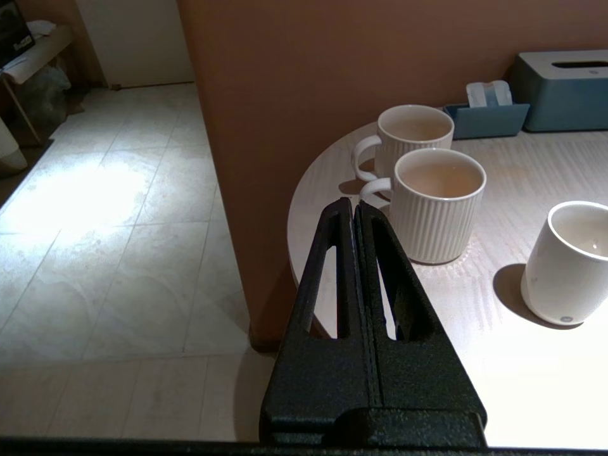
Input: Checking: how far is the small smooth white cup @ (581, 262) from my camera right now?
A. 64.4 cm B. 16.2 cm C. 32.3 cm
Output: C
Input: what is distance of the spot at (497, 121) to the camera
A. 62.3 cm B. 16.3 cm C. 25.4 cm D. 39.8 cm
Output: A
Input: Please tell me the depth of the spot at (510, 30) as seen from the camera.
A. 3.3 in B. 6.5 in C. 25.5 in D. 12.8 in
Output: C
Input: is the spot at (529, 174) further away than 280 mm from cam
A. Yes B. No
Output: A
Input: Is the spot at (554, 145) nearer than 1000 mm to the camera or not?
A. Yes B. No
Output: A
